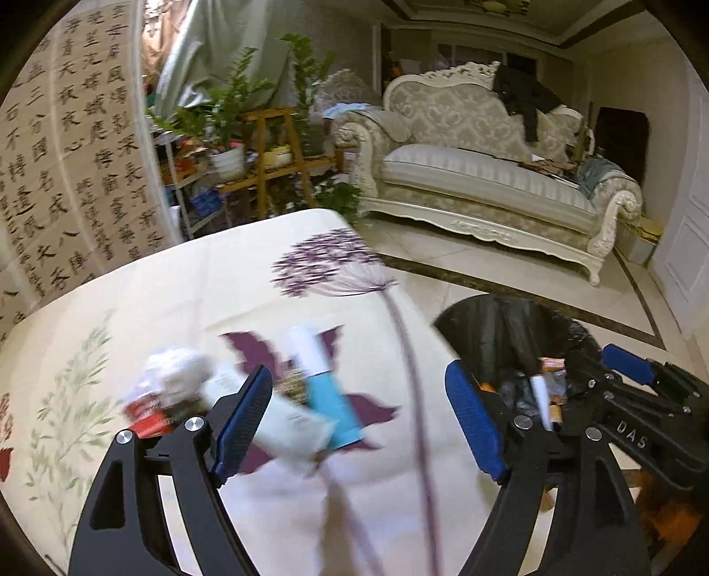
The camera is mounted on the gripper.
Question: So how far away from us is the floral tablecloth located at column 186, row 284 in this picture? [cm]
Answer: roughly 26.2 centimeters

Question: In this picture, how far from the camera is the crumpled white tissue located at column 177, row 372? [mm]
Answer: roughly 140 millimeters

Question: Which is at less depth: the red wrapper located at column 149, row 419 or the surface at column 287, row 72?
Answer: the red wrapper located at column 149, row 419

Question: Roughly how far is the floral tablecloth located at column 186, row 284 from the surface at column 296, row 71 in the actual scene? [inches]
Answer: roughly 44.6 inches

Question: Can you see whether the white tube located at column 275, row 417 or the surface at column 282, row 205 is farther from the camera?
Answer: the surface at column 282, row 205

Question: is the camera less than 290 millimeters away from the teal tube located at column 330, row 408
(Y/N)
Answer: Y

